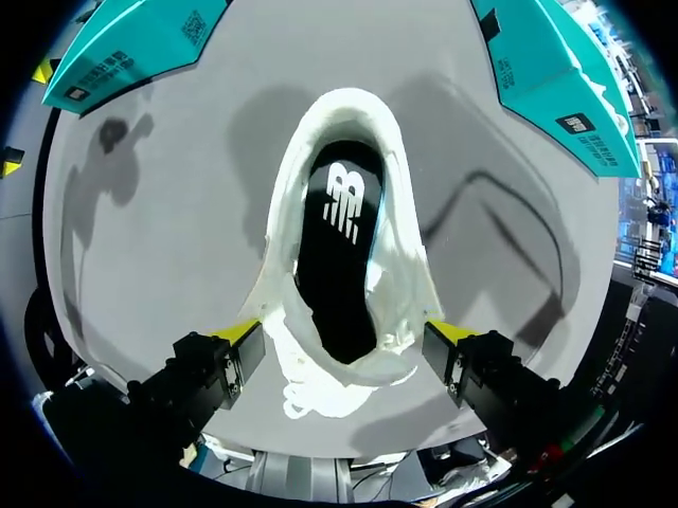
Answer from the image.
Input: Camera-to-spot at pixel column 428, row 162 range? Report lengths in centimeters. Return JSON.
Output: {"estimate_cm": 20.8}
Input: Estimate the distance that separates the spot at pixel column 208, row 228 and the spot at pixel column 487, row 308. Report lengths in centimeters. Return JSON.
Output: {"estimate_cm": 34.4}
Input: distance from camera to the spot at pixel column 306, row 62? Report lengths in centimeters. Return JSON.
Output: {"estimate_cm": 18.3}
